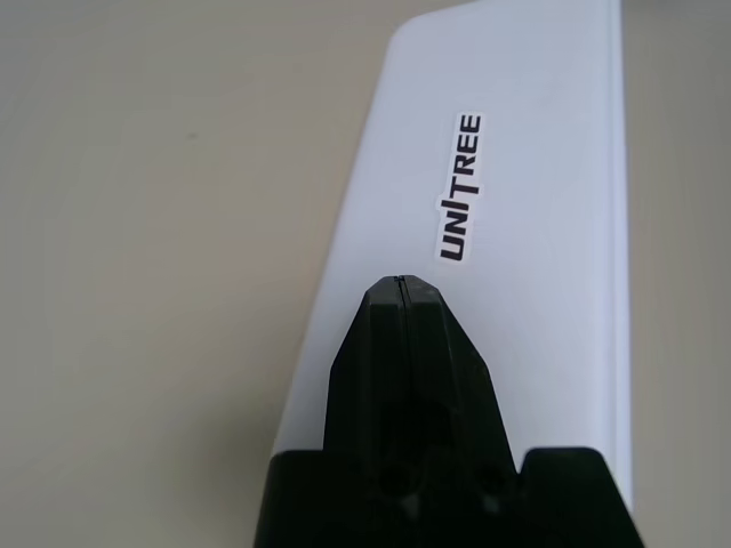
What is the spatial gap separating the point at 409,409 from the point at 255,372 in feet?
0.30

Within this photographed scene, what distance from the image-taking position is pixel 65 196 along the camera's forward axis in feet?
0.63

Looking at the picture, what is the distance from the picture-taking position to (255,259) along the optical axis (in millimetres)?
169

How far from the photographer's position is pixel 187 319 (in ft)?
0.53

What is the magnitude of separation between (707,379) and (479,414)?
108 mm

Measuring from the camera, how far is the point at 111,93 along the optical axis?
0.22 m

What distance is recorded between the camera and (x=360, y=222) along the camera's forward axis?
5.85 inches

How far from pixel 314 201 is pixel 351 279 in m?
0.05

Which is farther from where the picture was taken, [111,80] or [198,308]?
[111,80]

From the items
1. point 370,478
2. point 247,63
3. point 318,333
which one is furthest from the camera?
point 247,63

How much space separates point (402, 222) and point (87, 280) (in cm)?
12.6

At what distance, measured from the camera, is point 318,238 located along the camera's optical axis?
17.1cm

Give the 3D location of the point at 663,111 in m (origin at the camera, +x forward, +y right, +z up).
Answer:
(0.181, 0.121, 0.066)

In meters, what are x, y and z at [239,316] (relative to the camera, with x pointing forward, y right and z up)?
(0.160, -0.045, -0.016)

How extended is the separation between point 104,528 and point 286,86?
0.606ft

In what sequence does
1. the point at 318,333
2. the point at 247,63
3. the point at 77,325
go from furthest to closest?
1. the point at 247,63
2. the point at 77,325
3. the point at 318,333

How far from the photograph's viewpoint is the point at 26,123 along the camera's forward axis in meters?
0.21

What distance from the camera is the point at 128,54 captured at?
22.8cm

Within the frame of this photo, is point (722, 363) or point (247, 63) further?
point (247, 63)

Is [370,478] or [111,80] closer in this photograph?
[370,478]

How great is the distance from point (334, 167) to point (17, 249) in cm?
13.5

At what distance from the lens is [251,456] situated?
0.14m

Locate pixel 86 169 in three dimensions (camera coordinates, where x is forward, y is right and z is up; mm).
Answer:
(198, -124, 46)
